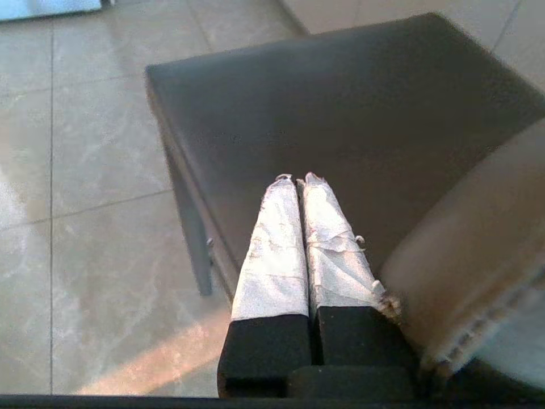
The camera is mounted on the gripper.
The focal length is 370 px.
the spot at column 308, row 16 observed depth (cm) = 132.3
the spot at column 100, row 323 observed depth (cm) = 80.6
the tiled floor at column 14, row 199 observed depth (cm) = 100.2
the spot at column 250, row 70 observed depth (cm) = 44.9
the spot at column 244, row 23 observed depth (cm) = 174.3
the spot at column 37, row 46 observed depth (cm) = 150.0
